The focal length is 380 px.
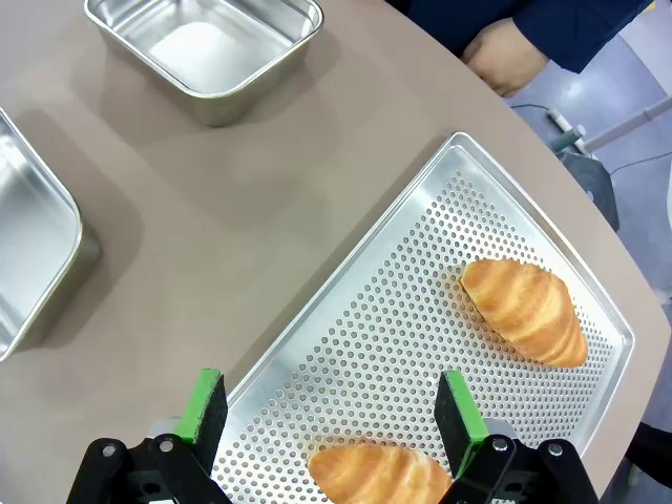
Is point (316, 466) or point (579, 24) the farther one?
point (579, 24)

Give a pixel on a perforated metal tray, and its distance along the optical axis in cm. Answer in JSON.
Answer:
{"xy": [390, 316], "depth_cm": 27.5}

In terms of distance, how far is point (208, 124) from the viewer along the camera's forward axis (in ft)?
0.869

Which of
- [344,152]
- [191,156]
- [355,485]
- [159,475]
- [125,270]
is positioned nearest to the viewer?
[159,475]

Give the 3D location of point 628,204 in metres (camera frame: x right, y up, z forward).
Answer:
(1.496, 0.282, 1.532)

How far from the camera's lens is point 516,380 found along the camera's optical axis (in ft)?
0.953

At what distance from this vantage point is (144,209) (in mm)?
251

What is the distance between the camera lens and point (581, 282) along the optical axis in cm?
32.2

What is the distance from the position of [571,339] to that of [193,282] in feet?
0.962

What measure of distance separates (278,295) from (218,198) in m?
0.082

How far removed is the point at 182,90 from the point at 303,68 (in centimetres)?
11.8

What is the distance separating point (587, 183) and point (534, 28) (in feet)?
2.627

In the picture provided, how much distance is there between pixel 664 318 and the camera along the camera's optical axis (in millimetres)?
353

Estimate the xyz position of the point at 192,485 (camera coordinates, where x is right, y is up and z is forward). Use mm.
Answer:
(-32, -51, 70)

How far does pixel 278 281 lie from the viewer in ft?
0.865

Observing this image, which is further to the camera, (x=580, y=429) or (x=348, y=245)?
(x=580, y=429)

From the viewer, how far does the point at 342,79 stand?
0.983 ft

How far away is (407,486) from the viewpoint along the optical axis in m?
0.215
